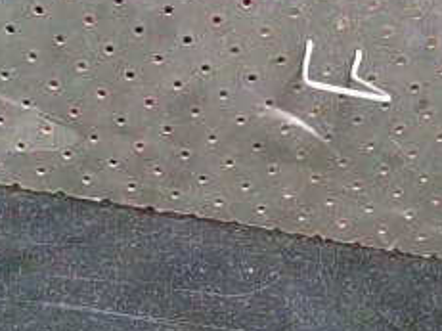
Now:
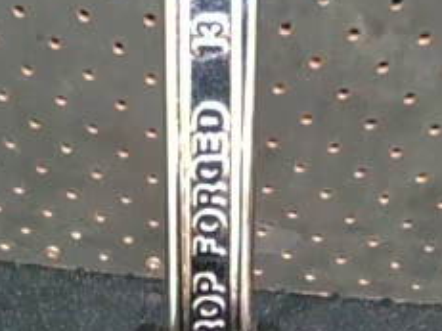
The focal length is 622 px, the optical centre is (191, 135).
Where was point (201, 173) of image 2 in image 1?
moved
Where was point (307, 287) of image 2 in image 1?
[82, 192]
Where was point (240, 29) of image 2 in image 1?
moved
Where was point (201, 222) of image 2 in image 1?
moved
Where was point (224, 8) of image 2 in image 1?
moved
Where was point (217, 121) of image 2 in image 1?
moved
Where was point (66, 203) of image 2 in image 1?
out of view
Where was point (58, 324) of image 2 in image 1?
out of view
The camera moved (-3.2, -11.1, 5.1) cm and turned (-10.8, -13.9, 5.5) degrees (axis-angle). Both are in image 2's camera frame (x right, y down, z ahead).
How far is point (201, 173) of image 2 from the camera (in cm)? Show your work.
Match in image 1: it moved, so can't triangulate
Estimated depth ~ 7.6 cm
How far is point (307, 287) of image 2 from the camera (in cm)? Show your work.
Match in image 1: (82, 192)
Lens distortion: small
Without the rotation = (82, 192) rotated by (10.8, 13.9, -5.5) degrees = (235, 77)
Disparity in y = 77 - 287 = -210 px
Pixels from centre = 77 - 135 = -58 px
Depth = (focal length * move down - pixels from centre * move ahead) / disparity = (622 * (-11.1) - (-58) * 5.1) / (-210) = (-6904.2 - (-295.8)) / (-210) = -6608.4 / (-210) = 31.5 cm
